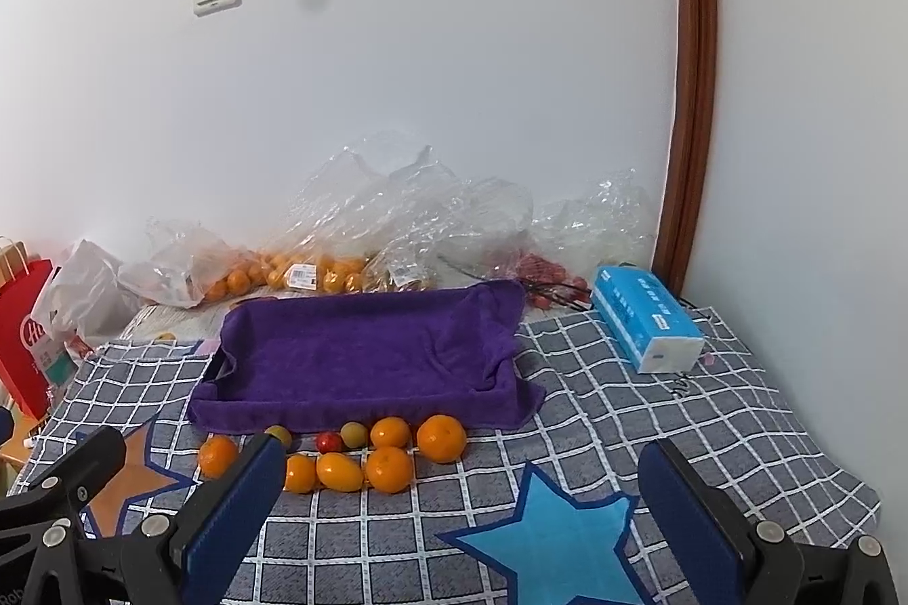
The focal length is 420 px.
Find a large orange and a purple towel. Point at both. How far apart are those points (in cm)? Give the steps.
Large orange: pixel (440, 438), depth ≈ 34.9 cm
Purple towel: pixel (316, 362), depth ≈ 47.3 cm
Offset in the image plane ≈ 16.3 cm
Depth offset = 47.3 − 34.9 = 12.4 cm
Total distance = √(offset in the image plane² + depth offset²) = √(16.3² + 12.4²) = 20.5 cm
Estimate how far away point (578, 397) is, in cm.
43.1
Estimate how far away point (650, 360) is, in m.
0.44
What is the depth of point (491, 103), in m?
0.60
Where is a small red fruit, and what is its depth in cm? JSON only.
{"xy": [326, 441], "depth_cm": 35.6}
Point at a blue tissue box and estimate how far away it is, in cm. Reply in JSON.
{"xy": [643, 316], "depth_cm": 45.2}
